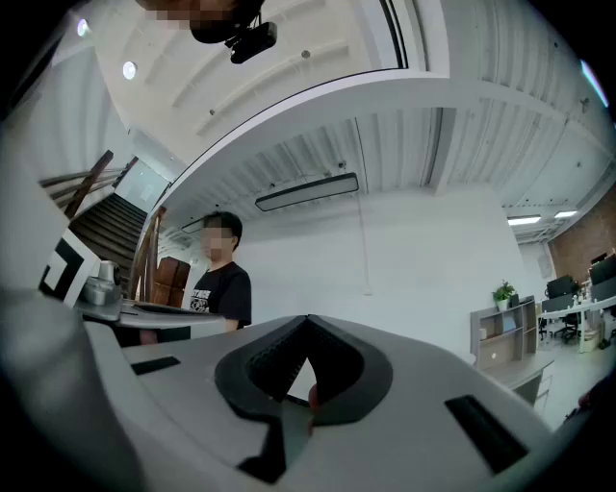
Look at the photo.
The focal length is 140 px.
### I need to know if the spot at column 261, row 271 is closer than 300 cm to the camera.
Yes

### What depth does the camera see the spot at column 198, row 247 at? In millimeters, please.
3204 mm or so.

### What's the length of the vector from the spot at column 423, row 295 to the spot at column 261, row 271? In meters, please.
About 2.014 m.

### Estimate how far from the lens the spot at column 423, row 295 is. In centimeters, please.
Approximately 113.1 cm.

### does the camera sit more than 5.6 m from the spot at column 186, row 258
No

